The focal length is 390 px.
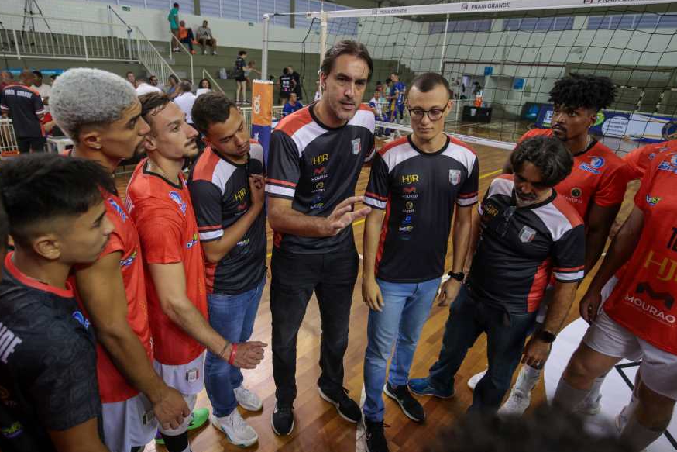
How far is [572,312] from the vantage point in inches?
154

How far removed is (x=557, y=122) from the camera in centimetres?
252

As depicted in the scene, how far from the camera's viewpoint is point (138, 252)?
4.89 ft

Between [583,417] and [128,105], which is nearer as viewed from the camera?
[583,417]

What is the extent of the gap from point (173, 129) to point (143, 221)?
43 cm

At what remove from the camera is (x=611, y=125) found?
43.8 feet

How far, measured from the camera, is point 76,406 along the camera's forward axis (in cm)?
100

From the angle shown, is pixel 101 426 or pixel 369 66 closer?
pixel 101 426

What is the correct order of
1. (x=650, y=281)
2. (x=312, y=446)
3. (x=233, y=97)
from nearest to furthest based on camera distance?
1. (x=650, y=281)
2. (x=312, y=446)
3. (x=233, y=97)

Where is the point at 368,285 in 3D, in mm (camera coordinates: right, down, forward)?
(160, 323, 2132)

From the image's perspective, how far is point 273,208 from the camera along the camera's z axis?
194 centimetres

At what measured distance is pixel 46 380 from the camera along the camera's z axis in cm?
96

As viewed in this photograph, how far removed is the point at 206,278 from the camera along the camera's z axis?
2071 millimetres

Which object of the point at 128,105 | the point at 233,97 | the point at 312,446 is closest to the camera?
the point at 128,105

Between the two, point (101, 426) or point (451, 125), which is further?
point (451, 125)

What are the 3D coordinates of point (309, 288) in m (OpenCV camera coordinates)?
(-0.17, 0.35, 2.19)

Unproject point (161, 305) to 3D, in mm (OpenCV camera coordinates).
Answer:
(-730, 322, 1581)

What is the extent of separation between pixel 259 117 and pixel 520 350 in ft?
14.8

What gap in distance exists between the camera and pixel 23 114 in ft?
20.1

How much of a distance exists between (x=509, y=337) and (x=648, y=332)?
2.04 feet

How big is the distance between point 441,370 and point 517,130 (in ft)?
50.1

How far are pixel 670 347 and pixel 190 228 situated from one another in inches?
89.4

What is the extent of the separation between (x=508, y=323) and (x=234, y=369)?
1.73 meters
